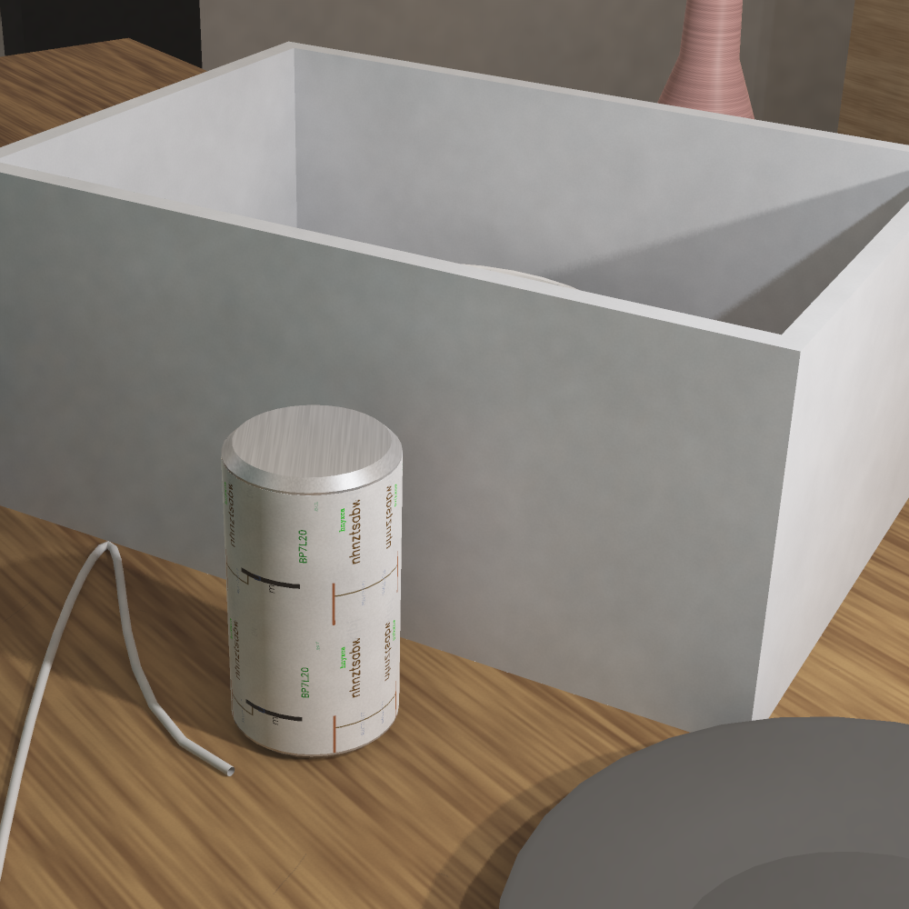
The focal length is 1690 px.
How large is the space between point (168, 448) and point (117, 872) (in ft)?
0.705

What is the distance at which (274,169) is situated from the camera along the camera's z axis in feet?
3.085

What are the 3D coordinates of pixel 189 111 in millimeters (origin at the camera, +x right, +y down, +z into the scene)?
(-134, -174, 857)

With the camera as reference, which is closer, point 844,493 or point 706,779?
point 706,779

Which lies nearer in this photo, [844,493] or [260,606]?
[260,606]

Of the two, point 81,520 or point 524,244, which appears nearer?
point 81,520

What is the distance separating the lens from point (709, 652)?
25.52 inches

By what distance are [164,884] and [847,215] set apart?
1.491 ft

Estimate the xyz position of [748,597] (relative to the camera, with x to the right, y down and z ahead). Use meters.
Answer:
(0.109, 0.053, 0.630)

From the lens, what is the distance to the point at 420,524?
0.692 meters

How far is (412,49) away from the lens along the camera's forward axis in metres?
3.710

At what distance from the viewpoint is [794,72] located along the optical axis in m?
4.123

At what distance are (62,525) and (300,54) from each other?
0.989 ft

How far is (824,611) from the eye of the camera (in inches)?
28.61

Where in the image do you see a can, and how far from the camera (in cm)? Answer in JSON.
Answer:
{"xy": [313, 578], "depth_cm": 60.5}

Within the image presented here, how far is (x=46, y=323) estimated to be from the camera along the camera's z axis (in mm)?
749

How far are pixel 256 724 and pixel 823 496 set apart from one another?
0.238 m

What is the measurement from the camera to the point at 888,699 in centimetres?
69.1
